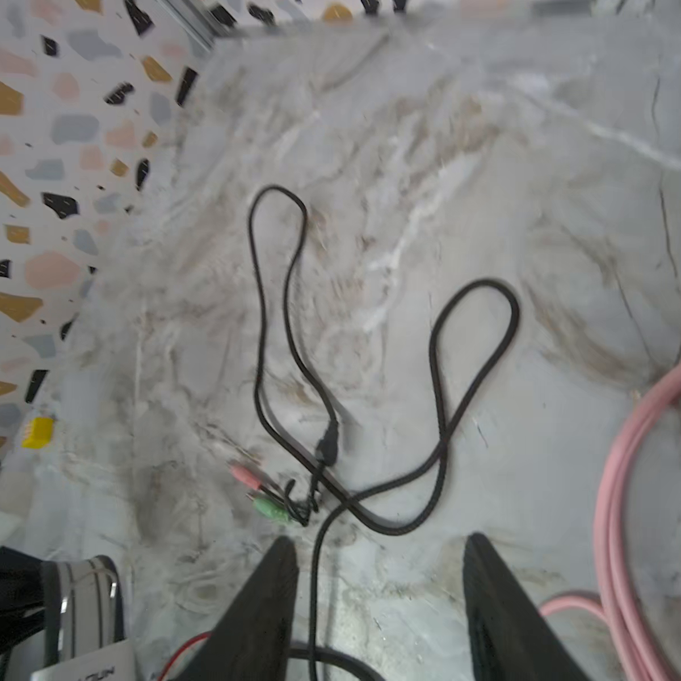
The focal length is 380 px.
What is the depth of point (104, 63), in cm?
52.7
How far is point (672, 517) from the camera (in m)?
0.168
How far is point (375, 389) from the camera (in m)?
0.263
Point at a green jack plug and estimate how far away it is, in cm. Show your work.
Location: (272, 512)
Endpoints: (254, 498), (288, 522)
Span in the image = √((288 − 254)² + (522 − 498)²) = 42 px
Actual span ≈ 3.1 cm
Distance = focal length × actual span / span in the image = 380 × 3.1 / 42 = 28.0 cm
